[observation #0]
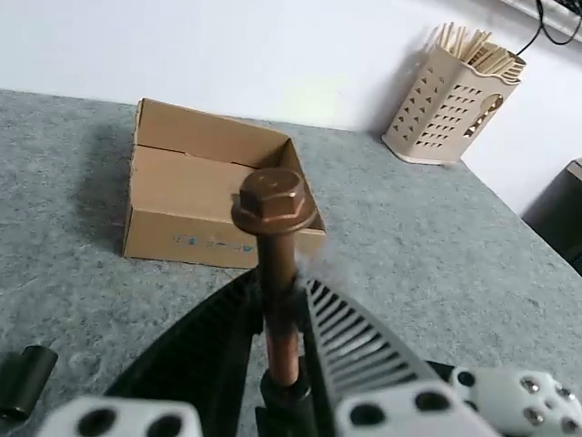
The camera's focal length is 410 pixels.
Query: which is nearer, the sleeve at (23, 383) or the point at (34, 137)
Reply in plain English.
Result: That's the sleeve at (23, 383).
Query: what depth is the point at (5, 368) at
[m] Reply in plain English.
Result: Roughly 0.217 m from the viewpoint.
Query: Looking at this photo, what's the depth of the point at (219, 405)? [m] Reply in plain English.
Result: The depth is 0.081 m.
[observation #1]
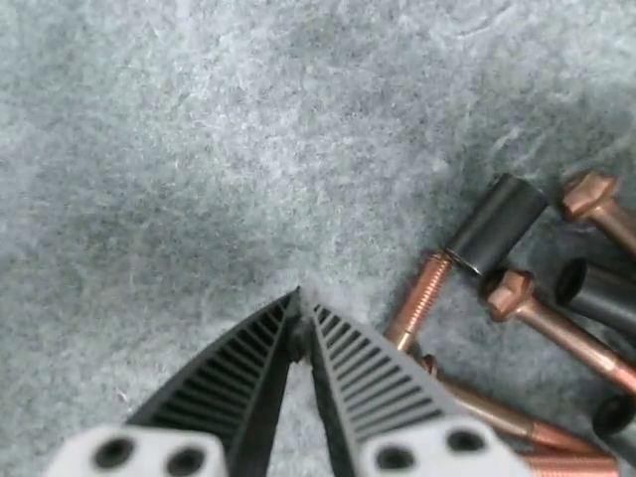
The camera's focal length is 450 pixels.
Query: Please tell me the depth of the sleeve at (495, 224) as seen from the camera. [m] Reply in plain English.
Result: 0.146 m.
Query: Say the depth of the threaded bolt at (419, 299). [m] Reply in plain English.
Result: 0.154 m from the camera.
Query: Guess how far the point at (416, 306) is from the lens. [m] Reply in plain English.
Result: The camera is 0.154 m from the point at (416, 306).
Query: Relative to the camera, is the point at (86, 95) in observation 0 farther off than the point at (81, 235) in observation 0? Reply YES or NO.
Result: YES
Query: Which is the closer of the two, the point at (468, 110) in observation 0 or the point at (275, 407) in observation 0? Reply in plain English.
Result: The point at (275, 407) in observation 0, by the look of it.
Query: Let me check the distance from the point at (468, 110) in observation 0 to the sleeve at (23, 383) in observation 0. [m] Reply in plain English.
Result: roughly 0.598 m
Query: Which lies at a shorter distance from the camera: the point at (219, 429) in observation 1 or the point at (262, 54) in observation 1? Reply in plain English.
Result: The point at (219, 429) in observation 1 is nearer.
